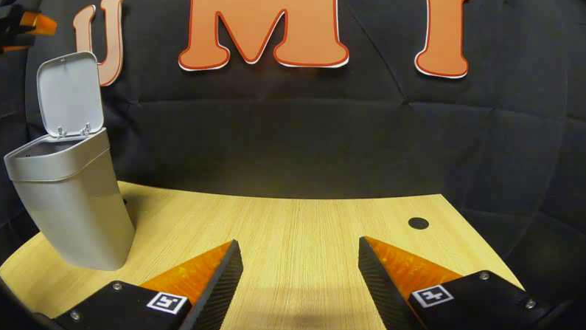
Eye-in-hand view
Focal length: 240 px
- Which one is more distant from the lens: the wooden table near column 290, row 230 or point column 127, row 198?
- Point column 127, row 198
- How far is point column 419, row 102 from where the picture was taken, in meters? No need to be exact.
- 0.44 meters
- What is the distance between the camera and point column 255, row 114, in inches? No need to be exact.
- 19 inches
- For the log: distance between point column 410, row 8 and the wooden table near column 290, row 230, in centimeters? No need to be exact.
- 60 centimeters
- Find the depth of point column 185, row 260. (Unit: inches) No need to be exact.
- 15 inches
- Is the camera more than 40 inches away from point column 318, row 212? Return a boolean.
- False
